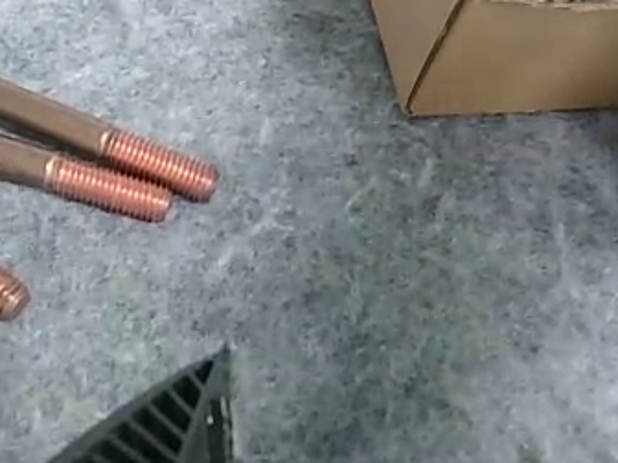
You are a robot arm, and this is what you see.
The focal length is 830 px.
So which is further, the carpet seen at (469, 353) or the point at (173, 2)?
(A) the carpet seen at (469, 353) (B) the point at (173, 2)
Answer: B
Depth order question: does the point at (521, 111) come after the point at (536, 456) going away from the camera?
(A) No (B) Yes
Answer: B
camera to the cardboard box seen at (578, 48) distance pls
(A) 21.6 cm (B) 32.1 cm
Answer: A
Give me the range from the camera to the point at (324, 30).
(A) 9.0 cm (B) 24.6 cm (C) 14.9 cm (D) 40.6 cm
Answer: B
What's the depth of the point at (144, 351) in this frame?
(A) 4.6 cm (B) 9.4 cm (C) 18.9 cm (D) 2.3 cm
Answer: C
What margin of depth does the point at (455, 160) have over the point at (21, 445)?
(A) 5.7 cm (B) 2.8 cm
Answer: A
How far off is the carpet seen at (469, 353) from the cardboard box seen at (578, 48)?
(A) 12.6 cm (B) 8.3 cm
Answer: B
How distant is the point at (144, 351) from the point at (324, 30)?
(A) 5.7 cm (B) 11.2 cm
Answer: B
